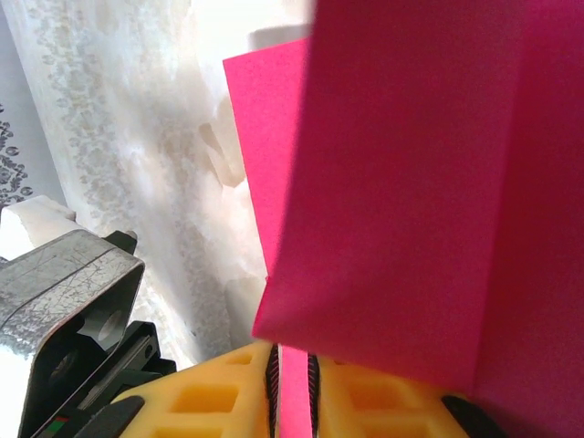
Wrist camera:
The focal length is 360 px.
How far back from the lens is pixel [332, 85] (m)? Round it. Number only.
0.06

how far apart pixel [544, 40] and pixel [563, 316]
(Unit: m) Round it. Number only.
0.03

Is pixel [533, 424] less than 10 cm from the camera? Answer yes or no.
yes

